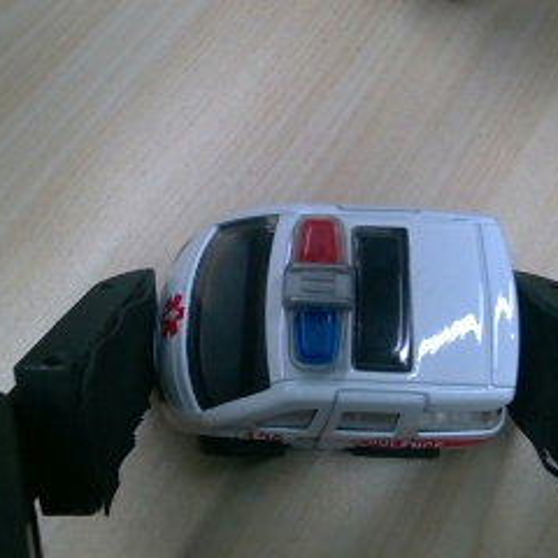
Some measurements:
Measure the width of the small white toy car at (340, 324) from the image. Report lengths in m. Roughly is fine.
About 0.04 m
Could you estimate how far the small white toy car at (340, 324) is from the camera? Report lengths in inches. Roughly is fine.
About 3 in
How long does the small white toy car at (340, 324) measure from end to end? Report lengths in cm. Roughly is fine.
About 6 cm
